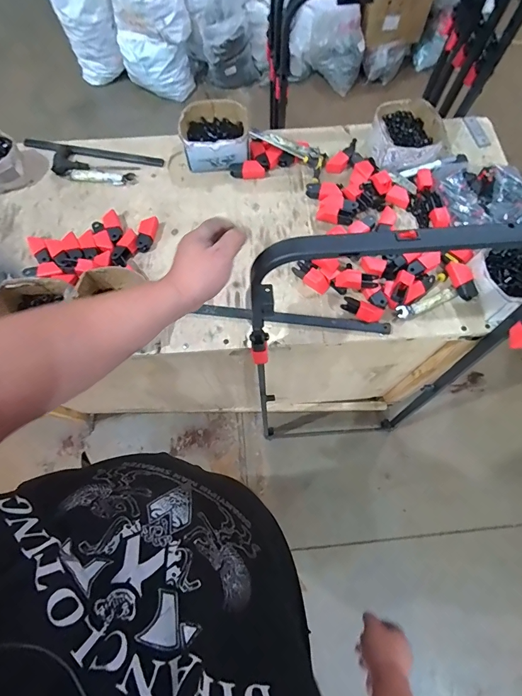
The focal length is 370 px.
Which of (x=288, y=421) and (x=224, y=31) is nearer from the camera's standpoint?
(x=288, y=421)

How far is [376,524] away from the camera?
1.275 m

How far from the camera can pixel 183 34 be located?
75.83 inches

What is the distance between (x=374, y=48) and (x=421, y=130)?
1.715 metres

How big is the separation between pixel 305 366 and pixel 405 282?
34.7 cm

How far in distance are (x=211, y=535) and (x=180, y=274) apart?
0.274m

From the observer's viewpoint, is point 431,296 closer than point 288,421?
Yes

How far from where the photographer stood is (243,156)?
89.2 centimetres

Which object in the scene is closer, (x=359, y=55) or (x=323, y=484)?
(x=323, y=484)

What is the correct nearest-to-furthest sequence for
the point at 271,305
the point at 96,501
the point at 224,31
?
1. the point at 96,501
2. the point at 271,305
3. the point at 224,31

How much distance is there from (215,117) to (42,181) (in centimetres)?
46.0

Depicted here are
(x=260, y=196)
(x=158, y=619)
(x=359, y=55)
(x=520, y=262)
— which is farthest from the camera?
(x=359, y=55)

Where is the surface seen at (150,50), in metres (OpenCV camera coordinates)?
(-0.579, -1.554, 1.915)

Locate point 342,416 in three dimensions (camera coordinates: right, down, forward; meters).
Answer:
(0.318, 0.266, 1.418)

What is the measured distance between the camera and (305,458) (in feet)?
4.518

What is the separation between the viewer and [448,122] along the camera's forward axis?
3.378ft

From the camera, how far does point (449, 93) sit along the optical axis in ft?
3.408

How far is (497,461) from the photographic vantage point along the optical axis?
4.912ft

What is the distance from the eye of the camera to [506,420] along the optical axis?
5.092 feet

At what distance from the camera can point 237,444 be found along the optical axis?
1406 millimetres

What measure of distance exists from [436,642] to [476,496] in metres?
0.508

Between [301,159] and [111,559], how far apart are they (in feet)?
3.028

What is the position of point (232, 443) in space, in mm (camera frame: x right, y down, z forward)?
(-108, 368, 1409)
